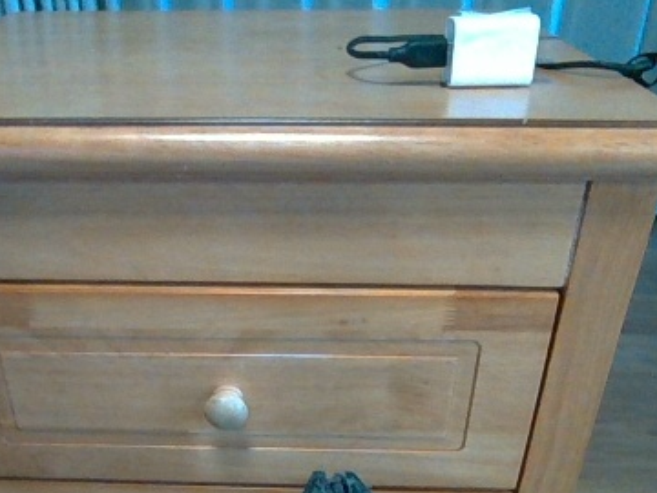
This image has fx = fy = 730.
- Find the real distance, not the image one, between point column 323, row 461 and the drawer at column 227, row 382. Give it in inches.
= 3.4
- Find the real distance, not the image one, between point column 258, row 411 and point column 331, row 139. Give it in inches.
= 6.9
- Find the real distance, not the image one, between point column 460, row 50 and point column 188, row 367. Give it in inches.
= 9.2
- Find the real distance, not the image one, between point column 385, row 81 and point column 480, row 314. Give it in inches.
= 5.7
